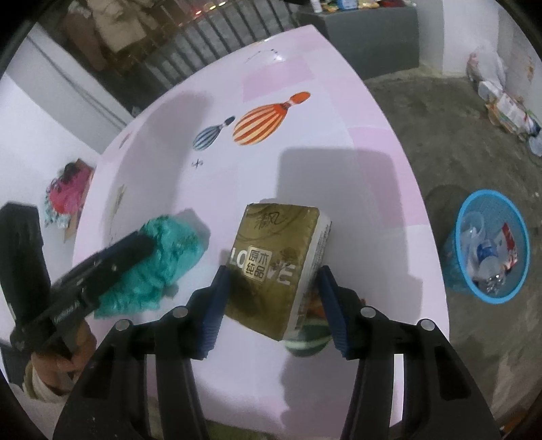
Q1. is the gold tissue pack at (x=274, y=264) thinner than 2 centimetres across
(yes/no)
A1. No

Q2. i need the depth for the gold tissue pack at (x=274, y=264)
A rough figure will do.
A2. Approximately 11 centimetres

Q3. Depth of the pink table at (x=390, y=162) from the viewer? A rough figure will do.
A3. Approximately 14 centimetres

